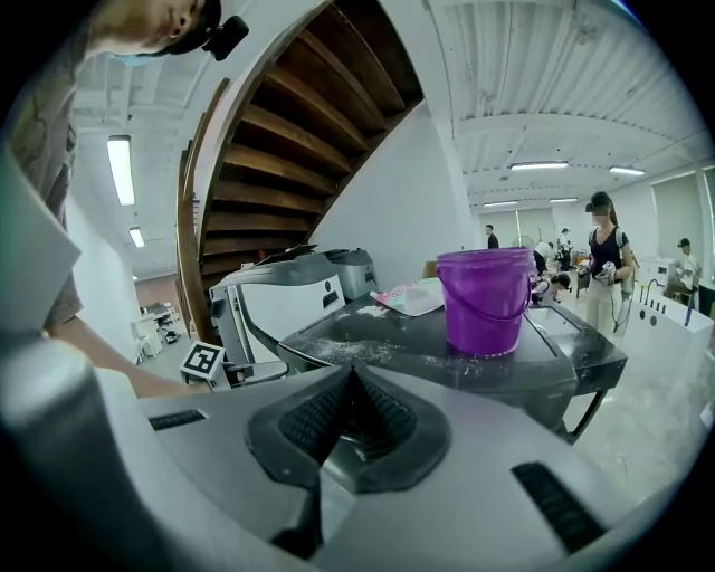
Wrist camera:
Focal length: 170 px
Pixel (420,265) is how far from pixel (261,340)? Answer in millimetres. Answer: 1293 mm
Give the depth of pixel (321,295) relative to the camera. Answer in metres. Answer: 0.739 m
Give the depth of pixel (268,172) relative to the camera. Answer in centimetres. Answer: 99.0 cm
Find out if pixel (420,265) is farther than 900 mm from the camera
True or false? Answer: True
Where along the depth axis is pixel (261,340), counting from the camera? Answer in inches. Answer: 25.1 in
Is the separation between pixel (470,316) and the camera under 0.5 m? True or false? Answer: True
